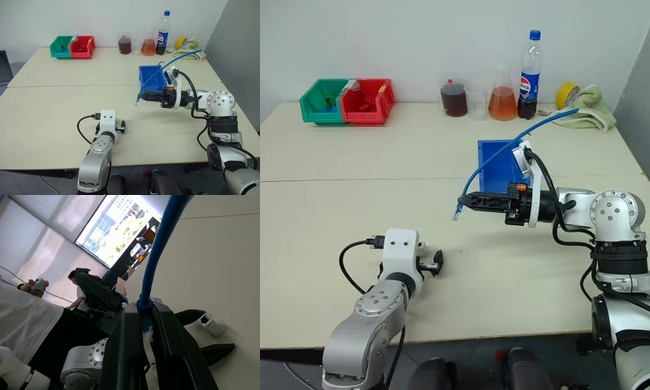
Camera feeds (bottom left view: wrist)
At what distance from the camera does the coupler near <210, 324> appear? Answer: It's roughly 22.9 centimeters from the lens.
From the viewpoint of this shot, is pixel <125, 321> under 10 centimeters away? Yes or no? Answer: yes
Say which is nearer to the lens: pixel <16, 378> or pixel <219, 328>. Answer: Pixel <219, 328>, by the look of it.
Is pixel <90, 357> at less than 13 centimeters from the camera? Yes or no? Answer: no
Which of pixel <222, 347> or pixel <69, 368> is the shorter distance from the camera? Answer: Pixel <222, 347>, by the look of it.
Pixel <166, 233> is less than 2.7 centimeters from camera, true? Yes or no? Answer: no
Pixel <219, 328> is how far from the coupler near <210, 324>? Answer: Approximately 1.8 centimeters.
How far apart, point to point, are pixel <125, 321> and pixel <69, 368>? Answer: That's roughly 24.6 centimeters.
